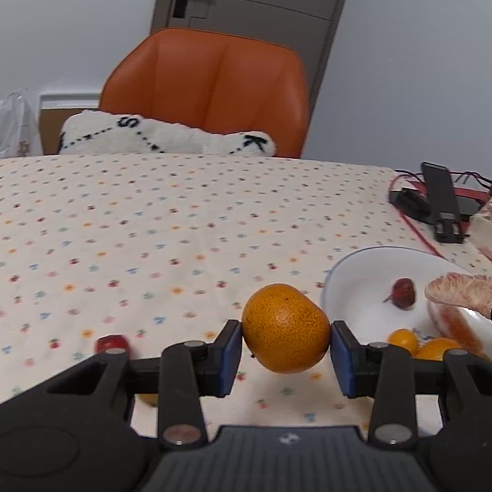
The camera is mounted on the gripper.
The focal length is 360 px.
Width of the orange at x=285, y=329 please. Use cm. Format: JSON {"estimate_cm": 4.0}
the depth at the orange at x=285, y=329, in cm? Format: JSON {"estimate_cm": 14.0}
